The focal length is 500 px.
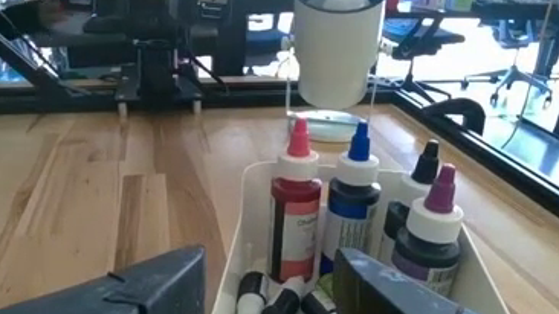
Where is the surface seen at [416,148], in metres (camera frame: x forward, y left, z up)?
(0.636, -0.167, 0.009)

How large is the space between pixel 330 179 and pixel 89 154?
0.332 m

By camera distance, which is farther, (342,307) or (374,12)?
(374,12)

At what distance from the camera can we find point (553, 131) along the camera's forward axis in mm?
3400

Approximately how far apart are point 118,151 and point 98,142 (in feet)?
0.134

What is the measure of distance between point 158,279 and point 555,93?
3990 millimetres

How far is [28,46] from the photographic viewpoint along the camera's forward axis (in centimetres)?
71.3

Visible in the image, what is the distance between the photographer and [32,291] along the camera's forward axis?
324 mm

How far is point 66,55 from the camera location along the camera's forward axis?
0.899m

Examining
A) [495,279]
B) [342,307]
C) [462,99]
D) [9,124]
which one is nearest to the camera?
[342,307]

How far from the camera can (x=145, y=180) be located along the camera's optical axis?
1.651 feet

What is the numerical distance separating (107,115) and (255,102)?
0.730 ft

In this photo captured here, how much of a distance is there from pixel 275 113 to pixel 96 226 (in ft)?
1.237

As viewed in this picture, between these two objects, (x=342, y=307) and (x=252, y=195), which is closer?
(x=342, y=307)

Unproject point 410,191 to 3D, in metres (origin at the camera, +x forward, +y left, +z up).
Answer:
(0.313, -0.079, -0.022)

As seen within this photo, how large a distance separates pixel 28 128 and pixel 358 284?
2.103 ft

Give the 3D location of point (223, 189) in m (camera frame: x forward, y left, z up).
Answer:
(0.496, 0.057, -0.033)

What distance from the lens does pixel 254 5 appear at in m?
1.096

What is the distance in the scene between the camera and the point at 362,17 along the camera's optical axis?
1.844ft

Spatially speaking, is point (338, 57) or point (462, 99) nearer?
point (338, 57)

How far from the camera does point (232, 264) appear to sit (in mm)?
304

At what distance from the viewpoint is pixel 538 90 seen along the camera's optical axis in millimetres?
3646

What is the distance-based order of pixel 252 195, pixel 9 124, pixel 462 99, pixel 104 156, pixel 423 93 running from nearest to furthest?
pixel 252 195 < pixel 104 156 < pixel 9 124 < pixel 462 99 < pixel 423 93
